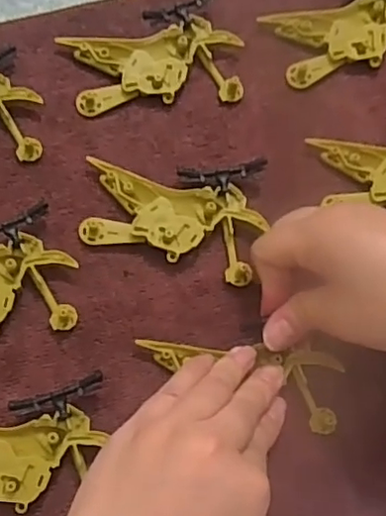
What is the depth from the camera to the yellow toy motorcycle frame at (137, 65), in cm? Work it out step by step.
Opposite edges: (77, 60), (244, 43)
Physical size parallel to the image plane ≈ 10.1 cm
Size in the image = √((244 - 77)² + (60 - 43)²) = 168 px
Focal length ≈ 600 px
Distance = focal length × physical size / size in the image = 600 × 10.1 / 168 = 36.1 cm
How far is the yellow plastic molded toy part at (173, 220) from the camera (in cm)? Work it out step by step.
Opposite edges: (99, 181), (268, 229)
Physical size parallel to the image plane ≈ 9.9 cm
Size in the image = √((268 - 99)² + (229 - 181)²) = 176 px
Distance = focal length × physical size / size in the image = 600 × 9.9 / 176 = 33.8 cm
